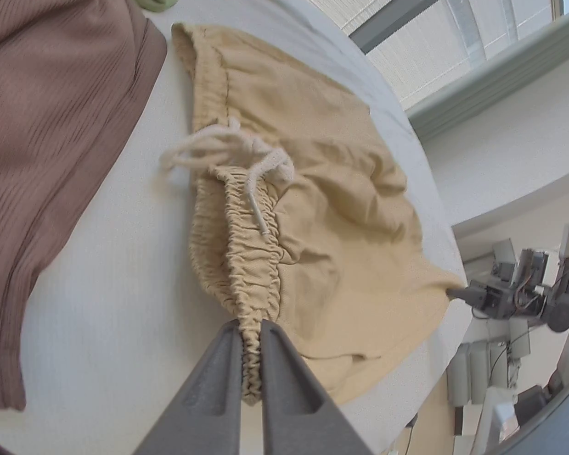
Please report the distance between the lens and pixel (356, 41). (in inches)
45.3 inches.
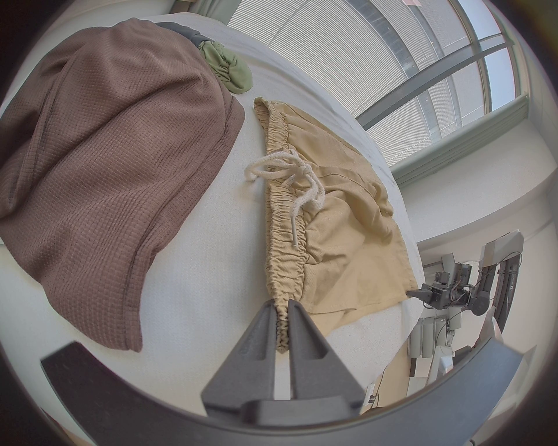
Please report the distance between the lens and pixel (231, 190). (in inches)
5.5 inches.
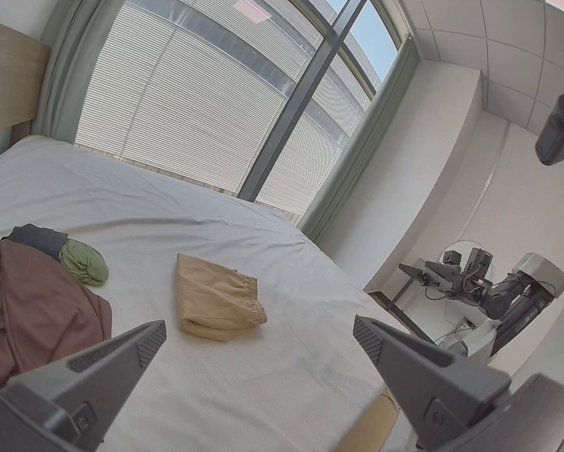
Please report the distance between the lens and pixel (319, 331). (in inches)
25.6 inches.
